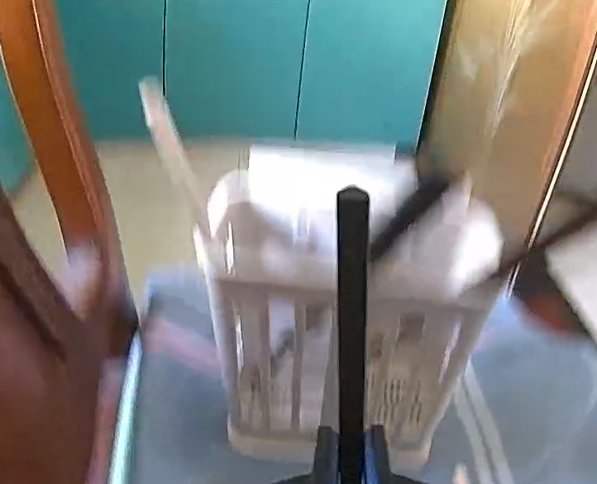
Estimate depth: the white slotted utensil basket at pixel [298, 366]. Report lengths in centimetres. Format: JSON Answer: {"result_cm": 26.8}
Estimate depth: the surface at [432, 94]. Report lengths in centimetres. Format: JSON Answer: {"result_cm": 162.8}
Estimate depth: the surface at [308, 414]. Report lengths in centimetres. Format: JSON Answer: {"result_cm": 29.4}
